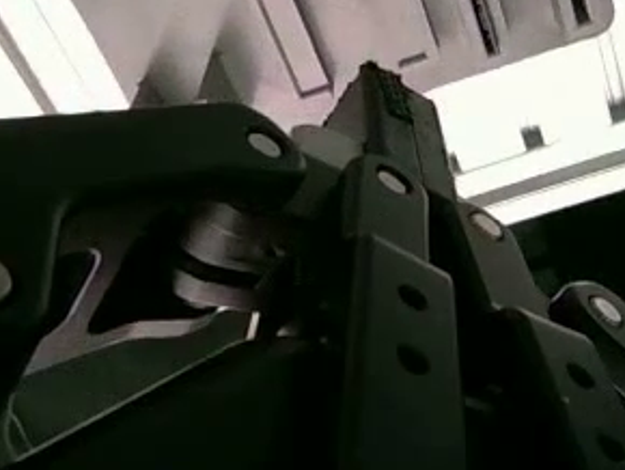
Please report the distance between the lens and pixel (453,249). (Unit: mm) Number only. 121
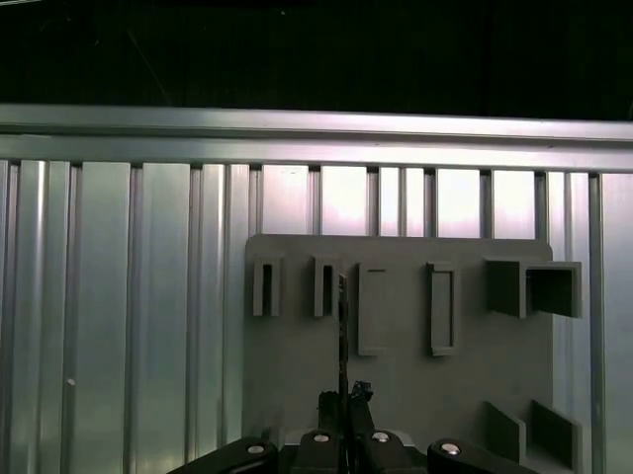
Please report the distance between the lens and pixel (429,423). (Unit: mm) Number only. 255
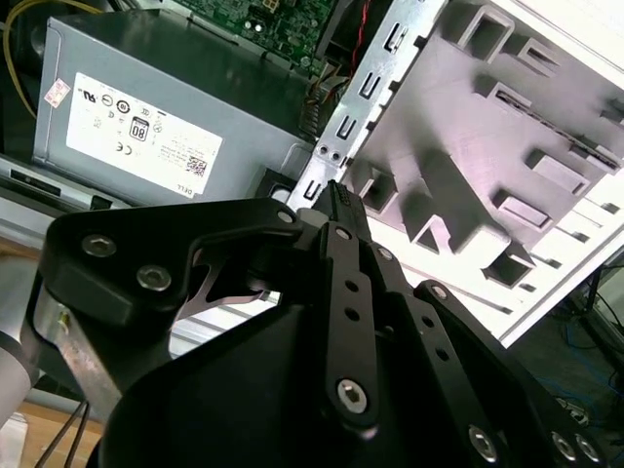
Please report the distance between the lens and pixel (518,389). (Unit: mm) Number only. 87
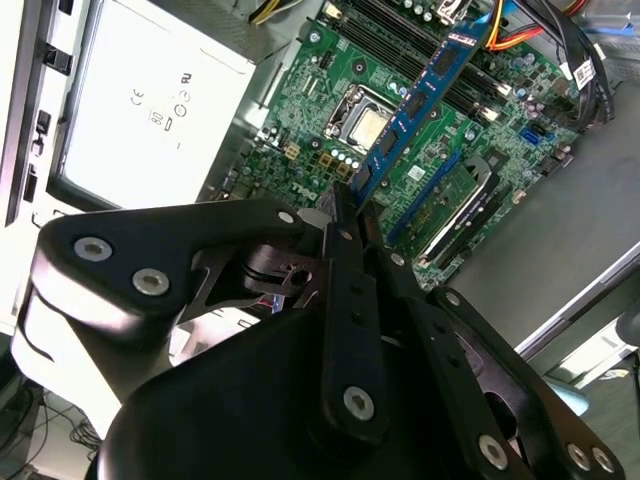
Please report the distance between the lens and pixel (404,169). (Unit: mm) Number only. 367
